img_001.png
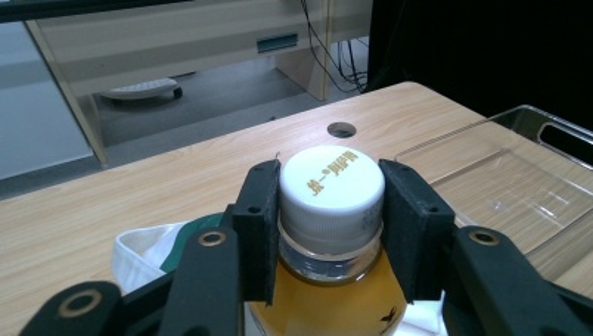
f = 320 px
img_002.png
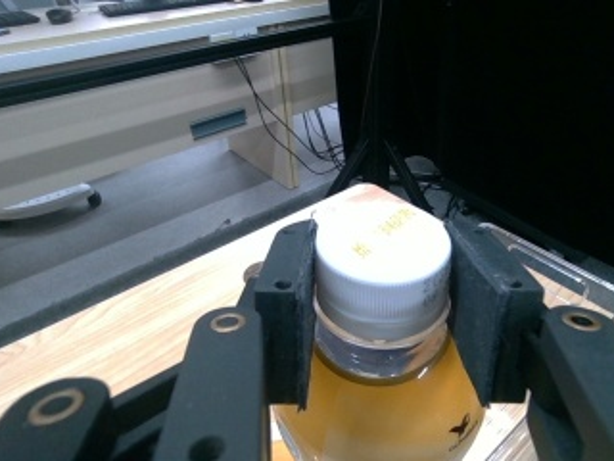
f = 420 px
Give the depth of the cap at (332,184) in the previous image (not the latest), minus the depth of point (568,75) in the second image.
-1002 millimeters
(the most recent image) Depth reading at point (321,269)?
85 millimeters
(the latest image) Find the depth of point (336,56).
1352 millimeters
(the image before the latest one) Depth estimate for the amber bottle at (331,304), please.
82 millimeters
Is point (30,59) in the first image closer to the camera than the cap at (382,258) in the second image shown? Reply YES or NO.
NO
